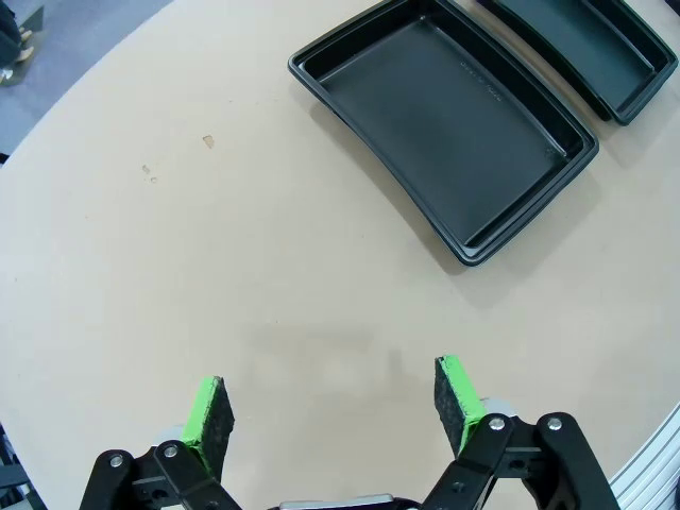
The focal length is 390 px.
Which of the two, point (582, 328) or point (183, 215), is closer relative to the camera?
point (582, 328)

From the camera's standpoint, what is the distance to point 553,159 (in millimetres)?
247

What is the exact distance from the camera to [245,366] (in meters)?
0.25

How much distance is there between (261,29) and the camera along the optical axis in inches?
11.35

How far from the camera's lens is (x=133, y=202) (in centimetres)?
27.4

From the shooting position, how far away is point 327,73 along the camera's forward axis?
10.55 inches

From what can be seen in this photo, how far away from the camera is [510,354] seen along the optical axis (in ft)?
0.77

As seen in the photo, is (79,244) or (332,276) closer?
(332,276)

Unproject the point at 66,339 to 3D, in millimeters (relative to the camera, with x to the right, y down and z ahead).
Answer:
(-231, 67, 264)

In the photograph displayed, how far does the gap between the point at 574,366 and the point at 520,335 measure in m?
0.05

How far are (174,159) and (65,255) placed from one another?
0.13 m

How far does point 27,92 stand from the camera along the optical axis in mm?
1128

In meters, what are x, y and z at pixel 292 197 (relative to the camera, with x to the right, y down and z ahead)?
(-0.032, -0.044, 0.262)

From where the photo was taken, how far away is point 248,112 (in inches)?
10.85

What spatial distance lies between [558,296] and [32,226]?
451 mm

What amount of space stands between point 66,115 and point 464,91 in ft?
1.22

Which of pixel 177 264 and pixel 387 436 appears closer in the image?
pixel 387 436

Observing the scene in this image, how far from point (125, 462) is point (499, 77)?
0.32 meters

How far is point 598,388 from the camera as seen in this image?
0.731 feet

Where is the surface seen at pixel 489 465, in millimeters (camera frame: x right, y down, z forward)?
(36, 50, 79)

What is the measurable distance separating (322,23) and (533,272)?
0.26 m
